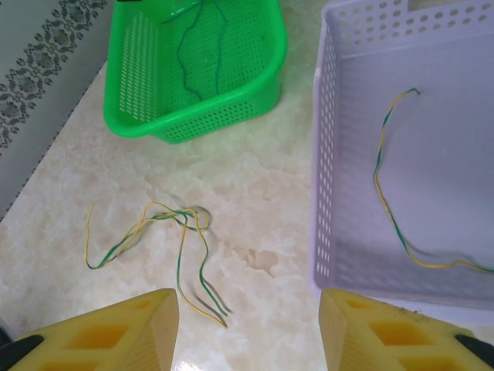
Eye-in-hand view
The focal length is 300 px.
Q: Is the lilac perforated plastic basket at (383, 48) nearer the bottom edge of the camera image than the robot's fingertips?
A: no
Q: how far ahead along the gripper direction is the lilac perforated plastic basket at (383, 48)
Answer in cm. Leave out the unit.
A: 36
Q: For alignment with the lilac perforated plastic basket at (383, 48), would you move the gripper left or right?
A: right
